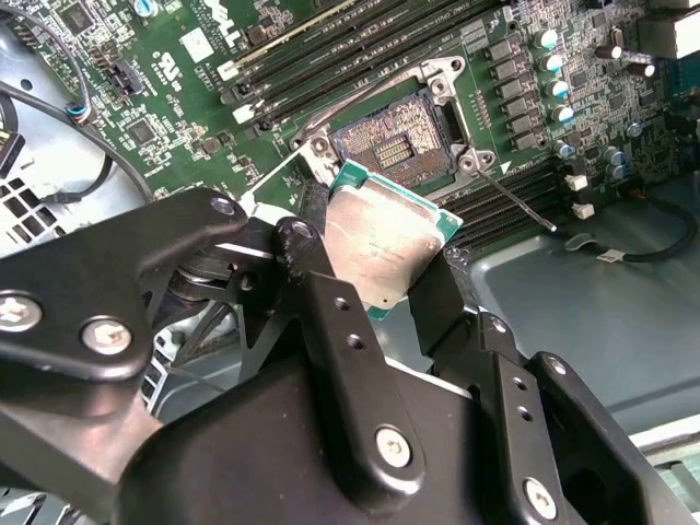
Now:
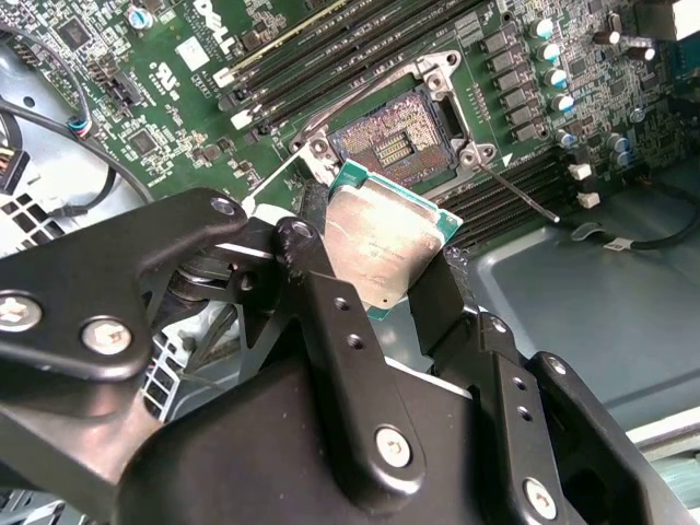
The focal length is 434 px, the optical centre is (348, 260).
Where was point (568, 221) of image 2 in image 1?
[563, 231]
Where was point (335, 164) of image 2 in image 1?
[335, 163]
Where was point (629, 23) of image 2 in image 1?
[631, 39]
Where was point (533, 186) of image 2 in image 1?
[529, 195]
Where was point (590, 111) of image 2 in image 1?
[588, 123]
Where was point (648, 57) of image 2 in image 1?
[647, 73]
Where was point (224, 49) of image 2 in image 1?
[229, 42]
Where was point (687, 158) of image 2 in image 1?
[680, 174]
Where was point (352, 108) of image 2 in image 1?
[355, 109]
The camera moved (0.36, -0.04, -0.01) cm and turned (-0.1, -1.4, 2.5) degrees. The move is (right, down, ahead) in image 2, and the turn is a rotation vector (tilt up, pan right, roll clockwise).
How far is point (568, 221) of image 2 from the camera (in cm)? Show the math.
Match in image 1: (563, 231)
Lens distortion: small
Corrected for the turn = (563, 231) rotated by (0.1, 1.4, -2.5) degrees = (575, 220)
Shift in x = 575 - 568 = 7 px, too small to triangulate
Depth by eye: about 26.9 cm
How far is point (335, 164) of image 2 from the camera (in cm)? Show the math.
Match in image 1: (335, 163)
Lens distortion: small
Corrected for the turn = (335, 163) rotated by (0.1, 1.4, -2.5) degrees = (341, 163)
Shift in x = 341 - 335 = 6 px, too small to triangulate
Depth by eye: about 24.5 cm
